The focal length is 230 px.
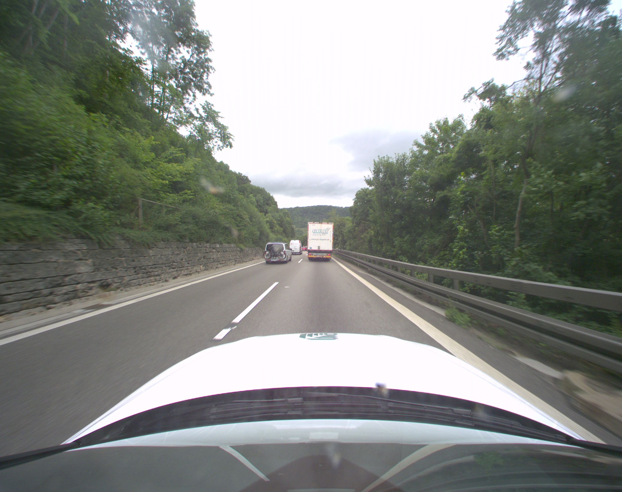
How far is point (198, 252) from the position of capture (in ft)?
43.4

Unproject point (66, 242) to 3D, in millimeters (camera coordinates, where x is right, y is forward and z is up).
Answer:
(-6652, 6230, 65)

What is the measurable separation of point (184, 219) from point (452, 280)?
41.1 ft

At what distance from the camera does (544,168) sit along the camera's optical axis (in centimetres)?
876

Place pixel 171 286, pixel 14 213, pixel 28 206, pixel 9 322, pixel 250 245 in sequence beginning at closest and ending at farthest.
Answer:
pixel 9 322, pixel 14 213, pixel 28 206, pixel 171 286, pixel 250 245

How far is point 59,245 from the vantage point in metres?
6.09

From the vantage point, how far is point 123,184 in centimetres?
848

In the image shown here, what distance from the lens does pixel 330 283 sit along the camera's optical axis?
9393 mm

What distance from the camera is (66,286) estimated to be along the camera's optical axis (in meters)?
5.99

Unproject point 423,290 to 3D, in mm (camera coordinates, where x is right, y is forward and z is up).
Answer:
(3032, 6529, -1260)

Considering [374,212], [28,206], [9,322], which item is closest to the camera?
[9,322]

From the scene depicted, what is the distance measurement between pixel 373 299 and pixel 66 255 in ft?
27.5

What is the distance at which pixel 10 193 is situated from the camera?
5.66 m

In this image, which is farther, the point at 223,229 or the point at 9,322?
the point at 223,229

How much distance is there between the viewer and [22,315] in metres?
4.96

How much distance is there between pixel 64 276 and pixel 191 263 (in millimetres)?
5955

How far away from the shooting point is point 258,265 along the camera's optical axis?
18768 mm

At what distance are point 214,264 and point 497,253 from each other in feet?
48.5

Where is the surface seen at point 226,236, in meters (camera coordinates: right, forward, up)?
(-7.27, 19.08, 0.70)

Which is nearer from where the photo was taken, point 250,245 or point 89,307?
point 89,307

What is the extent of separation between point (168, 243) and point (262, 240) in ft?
64.7

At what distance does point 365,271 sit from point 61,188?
13442mm

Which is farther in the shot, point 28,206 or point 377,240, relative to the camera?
point 377,240
